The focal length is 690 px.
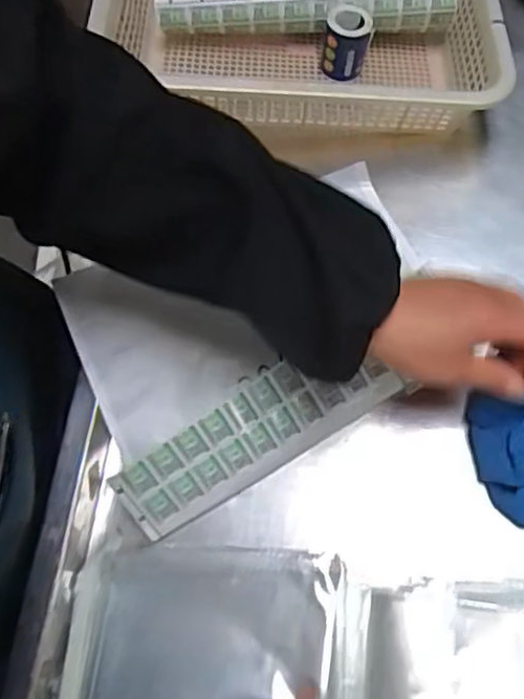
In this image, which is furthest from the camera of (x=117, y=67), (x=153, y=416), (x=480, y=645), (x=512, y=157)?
(x=512, y=157)

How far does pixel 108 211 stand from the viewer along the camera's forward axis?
38.6cm

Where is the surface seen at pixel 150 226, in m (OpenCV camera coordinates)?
(-0.062, -0.071, 0.392)

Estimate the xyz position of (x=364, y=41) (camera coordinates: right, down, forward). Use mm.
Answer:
(99, -307, 632)

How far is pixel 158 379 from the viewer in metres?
0.58

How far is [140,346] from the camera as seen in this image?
0.59 m

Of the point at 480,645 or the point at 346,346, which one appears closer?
the point at 346,346

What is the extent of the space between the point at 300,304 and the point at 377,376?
0.17 meters

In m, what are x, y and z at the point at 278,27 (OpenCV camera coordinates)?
(0.014, -0.338, 0.673)

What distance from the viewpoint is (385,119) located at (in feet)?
2.02

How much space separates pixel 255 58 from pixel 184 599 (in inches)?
19.93

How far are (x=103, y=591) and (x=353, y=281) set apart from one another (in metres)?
0.29

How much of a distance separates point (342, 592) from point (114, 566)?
0.16 meters

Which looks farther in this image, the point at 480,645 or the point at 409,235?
the point at 409,235

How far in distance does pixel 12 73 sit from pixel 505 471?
0.41m

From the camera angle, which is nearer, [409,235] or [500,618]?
[500,618]

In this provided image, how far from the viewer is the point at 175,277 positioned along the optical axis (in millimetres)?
426

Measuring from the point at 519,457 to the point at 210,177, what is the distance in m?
0.29

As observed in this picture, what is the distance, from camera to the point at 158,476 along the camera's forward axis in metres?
0.53

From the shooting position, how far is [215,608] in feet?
1.72

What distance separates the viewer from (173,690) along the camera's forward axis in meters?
0.51

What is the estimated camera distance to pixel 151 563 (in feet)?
1.78

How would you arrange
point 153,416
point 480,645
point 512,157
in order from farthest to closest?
point 512,157 → point 153,416 → point 480,645
